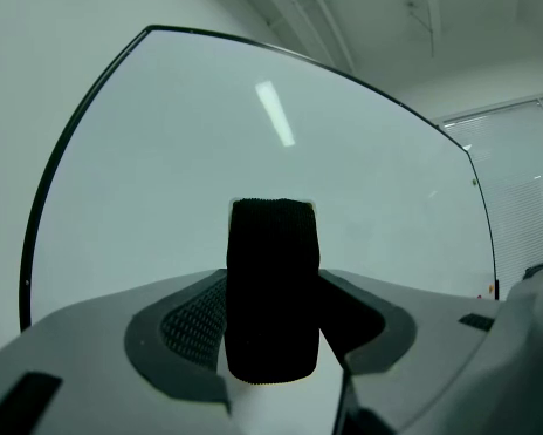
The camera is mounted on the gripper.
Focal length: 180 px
Q1. How far is the point at (x=136, y=65) to the eraser at pixel (x=273, y=272)? In centimeters, please.
A1. 32.3

Q2. How far is the point at (x=269, y=142) to the point at (x=172, y=53)? In centimeters, please.
A2. 22.2

Q3. How far is the point at (x=266, y=72) to the point at (x=370, y=109)? In centimeters, please.
A3. 22.6

Q4. How far is the point at (x=321, y=140) to the point at (x=419, y=111)? In centimeters, please.
A4. 199.7

